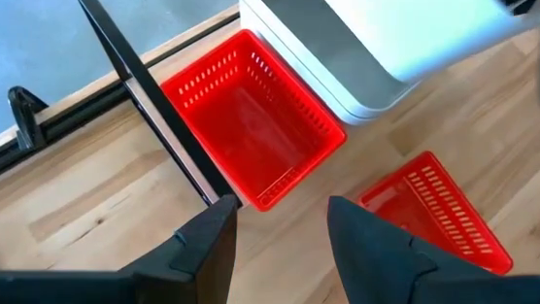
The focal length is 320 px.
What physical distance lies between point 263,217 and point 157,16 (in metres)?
1.229

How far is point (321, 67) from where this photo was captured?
0.915 ft

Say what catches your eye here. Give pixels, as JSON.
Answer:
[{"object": "shelf", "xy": [131, 76]}]

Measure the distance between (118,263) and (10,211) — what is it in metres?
0.136

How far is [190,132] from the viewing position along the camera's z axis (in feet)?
0.720

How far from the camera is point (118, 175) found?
1.205 feet

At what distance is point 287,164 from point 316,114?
8.7 centimetres

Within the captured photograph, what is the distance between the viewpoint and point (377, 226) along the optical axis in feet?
0.265

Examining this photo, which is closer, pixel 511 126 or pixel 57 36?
pixel 511 126

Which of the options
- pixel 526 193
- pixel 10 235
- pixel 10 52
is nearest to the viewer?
pixel 10 235

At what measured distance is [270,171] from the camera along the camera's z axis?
0.389 meters

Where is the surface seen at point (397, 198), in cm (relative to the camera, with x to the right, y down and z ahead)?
(16.2, 5.9, 40.2)

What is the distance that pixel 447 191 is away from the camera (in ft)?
1.222

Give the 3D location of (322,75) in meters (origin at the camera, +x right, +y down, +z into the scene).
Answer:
(0.048, -0.069, 0.287)

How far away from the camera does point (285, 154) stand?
39.7 centimetres

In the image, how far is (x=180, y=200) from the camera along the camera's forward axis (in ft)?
1.207

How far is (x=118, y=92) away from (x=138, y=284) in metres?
0.402

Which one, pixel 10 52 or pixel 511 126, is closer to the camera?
pixel 511 126
